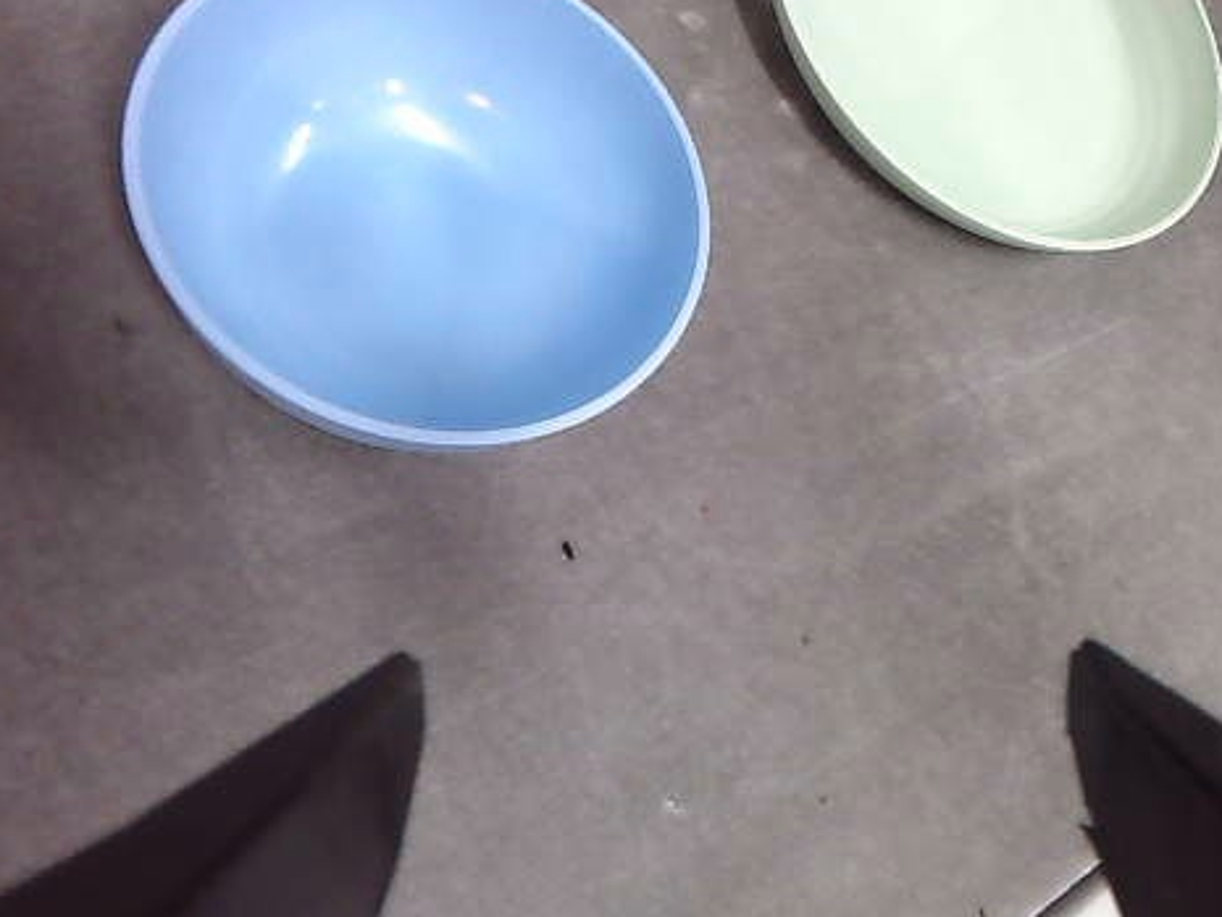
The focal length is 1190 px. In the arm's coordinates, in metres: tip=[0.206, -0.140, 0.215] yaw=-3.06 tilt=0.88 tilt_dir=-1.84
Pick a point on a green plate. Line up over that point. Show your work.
Green plate: at (997, 24)
Where the gripper would land: (447, 855)
Gap right in the picture ≈ 0.177 m
Gap up in the picture ≈ 0.306 m
Picture right, in the arm's axes = (cos(yaw), sin(yaw)) = (cos(-3.06), sin(-3.06)) = (-0.997, -0.082)
Picture up, in the arm's axes = (-sin(yaw), cos(yaw)) = (0.082, -0.997)
Move = gap right × picture right + gap up × picture up = 0.177 × (-0.997, -0.082) + 0.306 × (0.082, -0.997) = (-0.151, -0.320) m
Target = tip + move = (0.206, -0.140) + (-0.151, -0.320) = (0.055, -0.460) m
Length of the move = √((-0.151)² + (-0.320)²) = 0.354 m
Lined up to begin with (within 0.02 m)? 0.354 ≥ 0.02, so no
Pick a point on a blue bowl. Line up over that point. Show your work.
Blue bowl: at (411, 182)
Where the gripper would land: (447, 855)
Gap right in the picture ≈ -0.031 m
Gap up in the picture ≈ 0.175 m
Picture right, in the arm's axes = (cos(yaw), sin(yaw)) = (cos(-3.06), sin(-3.06)) = (-0.997, -0.082)
Picture up, in the arm's axes = (-sin(yaw), cos(yaw)) = (0.082, -0.997)
Move = gap right × picture right + gap up × picture up = -0.031 × (-0.997, -0.082) + 0.175 × (0.082, -0.997) = (0.045, -0.172) m
Target = tip + move = (0.206, -0.140) + (0.045, -0.172) = (0.251, -0.312) m
Length of the move = √(0.045² + (-0.172)²) = 0.178 m
Lined up to begin with (within 0.02 m)? 0.178 ≥ 0.02, so no
